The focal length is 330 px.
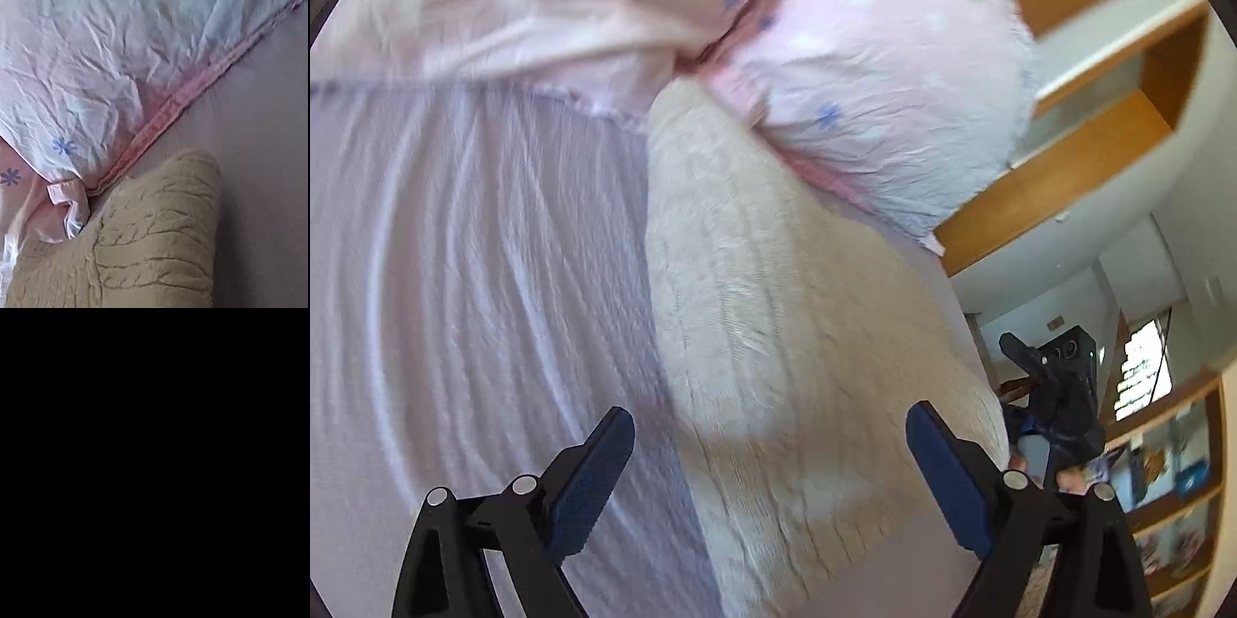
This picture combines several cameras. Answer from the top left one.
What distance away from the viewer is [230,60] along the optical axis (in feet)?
0.868

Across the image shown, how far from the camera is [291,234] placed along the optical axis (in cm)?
14.2

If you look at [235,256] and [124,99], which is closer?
[235,256]

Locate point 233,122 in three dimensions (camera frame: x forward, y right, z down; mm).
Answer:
(229, 55, -23)

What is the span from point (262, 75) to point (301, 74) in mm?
38

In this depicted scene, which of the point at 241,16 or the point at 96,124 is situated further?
the point at 96,124

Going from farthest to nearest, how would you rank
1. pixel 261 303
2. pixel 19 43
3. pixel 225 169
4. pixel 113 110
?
pixel 113 110
pixel 19 43
pixel 225 169
pixel 261 303

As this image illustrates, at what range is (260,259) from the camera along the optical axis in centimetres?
15.1

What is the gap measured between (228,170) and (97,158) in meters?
0.161

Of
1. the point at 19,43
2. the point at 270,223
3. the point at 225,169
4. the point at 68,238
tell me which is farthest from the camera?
the point at 68,238

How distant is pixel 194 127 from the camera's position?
272 mm

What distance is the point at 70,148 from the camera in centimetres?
31.3

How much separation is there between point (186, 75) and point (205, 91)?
0.96 inches

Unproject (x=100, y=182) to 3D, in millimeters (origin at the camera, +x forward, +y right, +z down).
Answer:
(359, -59, 30)

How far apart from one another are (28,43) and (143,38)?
0.092m

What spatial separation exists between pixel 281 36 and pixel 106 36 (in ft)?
0.429

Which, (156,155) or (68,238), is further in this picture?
(68,238)

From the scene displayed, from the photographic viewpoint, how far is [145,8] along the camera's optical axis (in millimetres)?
223

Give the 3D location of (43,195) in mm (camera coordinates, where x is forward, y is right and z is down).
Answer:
(398, -140, 49)

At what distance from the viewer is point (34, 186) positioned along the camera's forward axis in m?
0.395

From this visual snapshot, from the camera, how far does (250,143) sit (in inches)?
7.97

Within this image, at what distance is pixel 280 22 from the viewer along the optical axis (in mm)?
238

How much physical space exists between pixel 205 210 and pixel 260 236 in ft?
0.109
